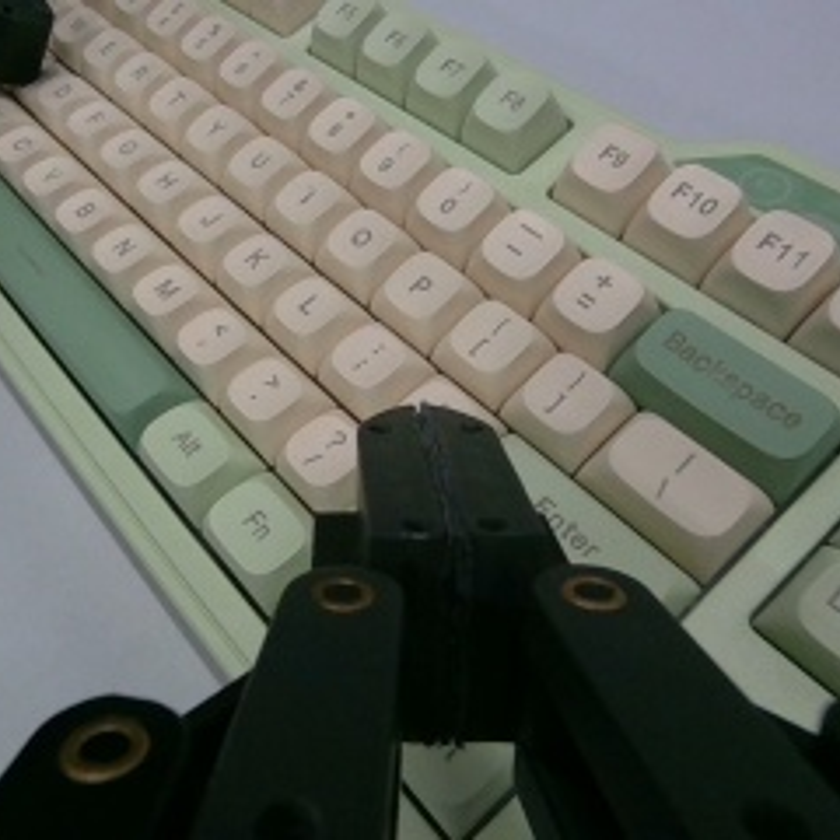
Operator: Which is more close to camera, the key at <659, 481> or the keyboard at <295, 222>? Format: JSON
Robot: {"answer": "key"}
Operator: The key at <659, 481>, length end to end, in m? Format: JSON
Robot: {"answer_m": 0.026}
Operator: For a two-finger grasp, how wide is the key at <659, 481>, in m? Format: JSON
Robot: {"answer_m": 0.017}
